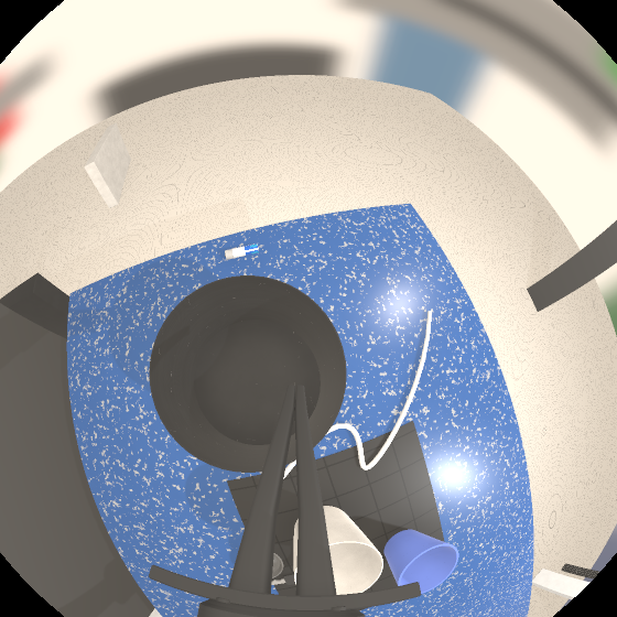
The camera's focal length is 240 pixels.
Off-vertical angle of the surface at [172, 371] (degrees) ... 3
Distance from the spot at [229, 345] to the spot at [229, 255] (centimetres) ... 13.4
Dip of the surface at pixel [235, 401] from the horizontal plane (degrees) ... 0
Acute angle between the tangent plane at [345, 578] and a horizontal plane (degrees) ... 88
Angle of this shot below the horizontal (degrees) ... 67
